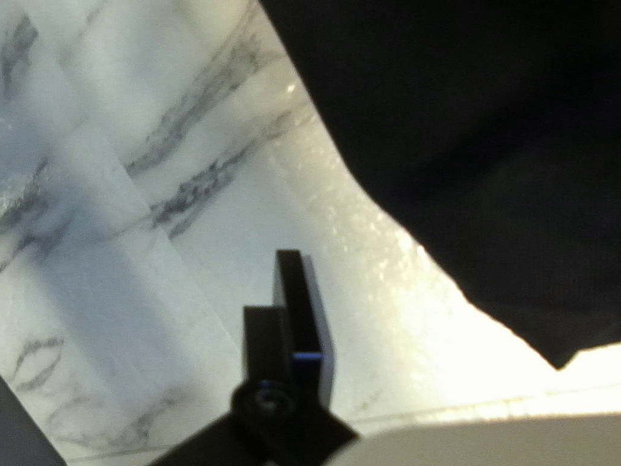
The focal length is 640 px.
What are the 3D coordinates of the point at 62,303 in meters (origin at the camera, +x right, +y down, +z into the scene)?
(-0.107, 0.030, 0.274)

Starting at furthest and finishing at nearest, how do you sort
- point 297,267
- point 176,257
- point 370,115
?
point 176,257, point 370,115, point 297,267

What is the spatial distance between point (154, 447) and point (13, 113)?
0.161 m

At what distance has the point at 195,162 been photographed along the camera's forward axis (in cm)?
21.4

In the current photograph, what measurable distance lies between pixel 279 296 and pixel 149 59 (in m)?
0.108

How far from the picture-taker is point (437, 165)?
0.549ft

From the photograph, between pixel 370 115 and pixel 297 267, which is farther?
pixel 370 115

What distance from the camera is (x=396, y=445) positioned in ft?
0.262

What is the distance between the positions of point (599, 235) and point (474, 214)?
27 millimetres

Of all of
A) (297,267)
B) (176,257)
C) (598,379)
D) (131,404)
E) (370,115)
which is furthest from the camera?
(131,404)

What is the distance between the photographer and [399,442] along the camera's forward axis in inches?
3.15

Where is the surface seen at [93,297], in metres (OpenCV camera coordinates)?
(-0.090, 0.027, 0.264)

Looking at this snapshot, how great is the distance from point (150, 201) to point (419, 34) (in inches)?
4.44

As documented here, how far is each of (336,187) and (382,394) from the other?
0.077 metres

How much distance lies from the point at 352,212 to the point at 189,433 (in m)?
0.138

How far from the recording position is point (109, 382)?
28.7 centimetres

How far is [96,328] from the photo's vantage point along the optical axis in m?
0.272

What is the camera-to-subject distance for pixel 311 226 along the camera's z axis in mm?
209

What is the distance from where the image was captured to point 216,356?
25.2 cm

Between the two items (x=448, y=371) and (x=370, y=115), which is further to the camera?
(x=448, y=371)

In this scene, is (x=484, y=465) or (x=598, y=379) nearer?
(x=484, y=465)

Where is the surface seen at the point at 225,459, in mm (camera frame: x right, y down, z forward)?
(-13, 35, 99)

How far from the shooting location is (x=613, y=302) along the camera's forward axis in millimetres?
165
